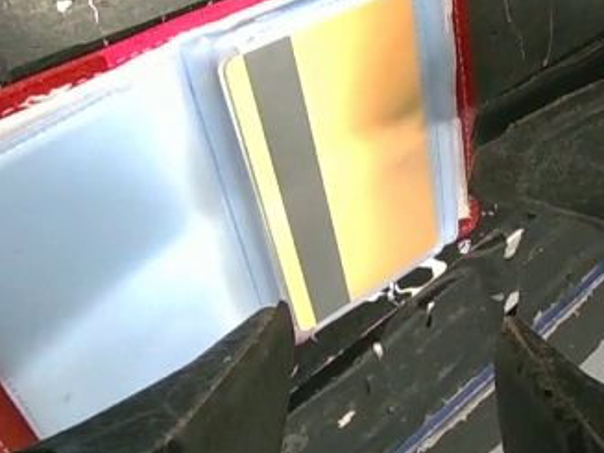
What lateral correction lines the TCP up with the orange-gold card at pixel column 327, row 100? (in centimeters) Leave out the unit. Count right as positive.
-1.6

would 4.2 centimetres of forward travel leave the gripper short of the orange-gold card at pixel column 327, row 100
yes

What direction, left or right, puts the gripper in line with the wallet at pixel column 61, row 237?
left

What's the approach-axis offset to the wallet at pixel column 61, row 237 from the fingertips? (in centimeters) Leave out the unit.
1.4

